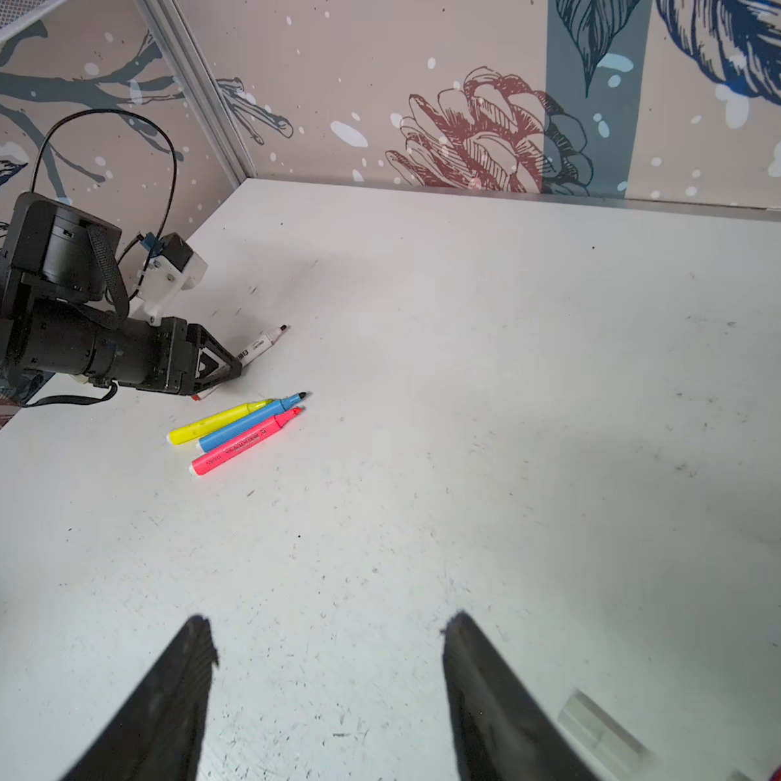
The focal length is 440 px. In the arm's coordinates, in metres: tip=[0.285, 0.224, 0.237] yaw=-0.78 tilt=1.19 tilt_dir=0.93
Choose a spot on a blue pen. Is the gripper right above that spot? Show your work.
Blue pen: at (280, 405)
Spot straight below the gripper: (450, 727)
Gap right in the image ≈ -0.121 m
Gap up in the image ≈ 0.246 m
Image right, in the arm's axes = (cos(yaw), sin(yaw)) = (cos(-0.78), sin(-0.78)) = (0.711, -0.703)
Image up, in the arm's axes = (-sin(yaw), cos(yaw)) = (0.703, 0.711)
Move = gap right * image right + gap up * image up = -0.121 * (0.711, -0.703) + 0.246 * (0.703, 0.711) = (0.087, 0.260) m
Target = tip + move = (0.285, 0.224) + (0.087, 0.260) = (0.372, 0.484) m
Length of the move = sqrt(0.087^2 + 0.260^2) = 0.274 m
Lined up (within 0.02 m)? 0.274 >= 0.02, so no
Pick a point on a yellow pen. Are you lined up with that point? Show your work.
Yellow pen: at (224, 418)
Spot straight below the gripper: (450, 727)
Gap right in the image ≈ -0.185 m
Gap up in the image ≈ 0.246 m
Image right, in the arm's axes = (cos(yaw), sin(yaw)) = (cos(-0.78), sin(-0.78)) = (0.711, -0.703)
Image up, in the arm's axes = (-sin(yaw), cos(yaw)) = (0.703, 0.711)
Move = gap right * image right + gap up * image up = -0.185 * (0.711, -0.703) + 0.246 * (0.703, 0.711) = (0.041, 0.305) m
Target = tip + move = (0.285, 0.224) + (0.041, 0.305) = (0.326, 0.529) m
Length of the move = sqrt(0.041^2 + 0.305^2) = 0.308 m
Lined up (within 0.02 m)? 0.308 >= 0.02, so no
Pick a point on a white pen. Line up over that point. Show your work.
White pen: at (272, 334)
Spot straight below the gripper: (450, 727)
Gap right in the image ≈ -0.143 m
Gap up in the image ≈ 0.355 m
Image right, in the arm's axes = (cos(yaw), sin(yaw)) = (cos(-0.78), sin(-0.78)) = (0.711, -0.703)
Image up, in the arm's axes = (-sin(yaw), cos(yaw)) = (0.703, 0.711)
Move = gap right * image right + gap up * image up = -0.143 * (0.711, -0.703) + 0.355 * (0.703, 0.711) = (0.148, 0.353) m
Target = tip + move = (0.285, 0.224) + (0.148, 0.353) = (0.433, 0.577) m
Length of the move = sqrt(0.148^2 + 0.353^2) = 0.383 m
Lined up already (within 0.02 m)? 0.383 >= 0.02, so no
